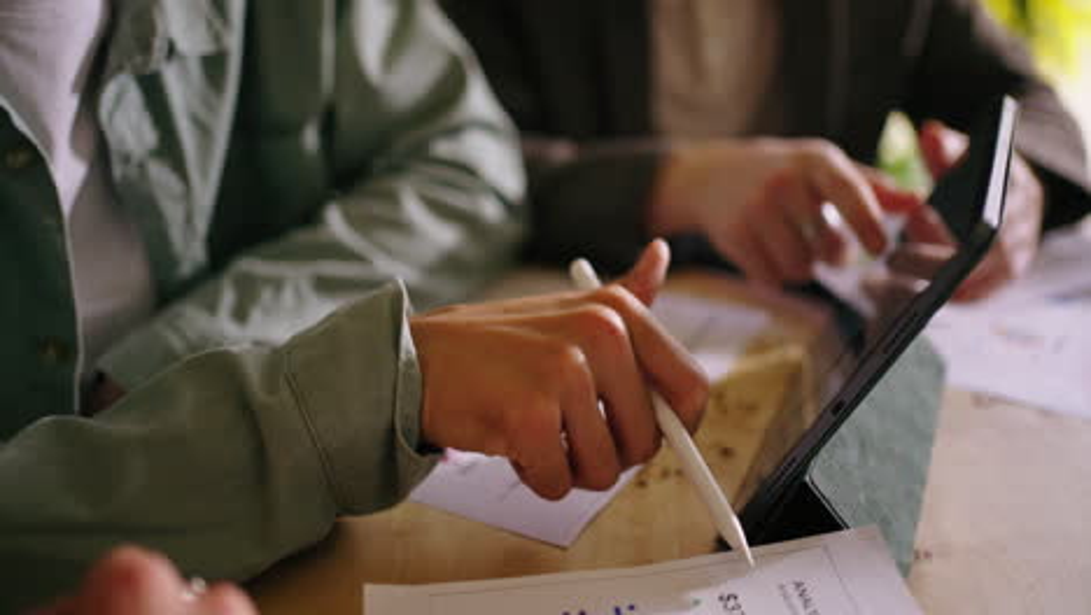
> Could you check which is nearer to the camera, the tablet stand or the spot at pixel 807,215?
the tablet stand
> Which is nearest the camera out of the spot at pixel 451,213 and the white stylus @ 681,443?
the white stylus @ 681,443
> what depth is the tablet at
25.6 inches
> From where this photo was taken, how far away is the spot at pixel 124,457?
24.0 inches
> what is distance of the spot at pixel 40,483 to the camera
23.6 inches
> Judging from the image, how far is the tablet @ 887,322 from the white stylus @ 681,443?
4.5 inches
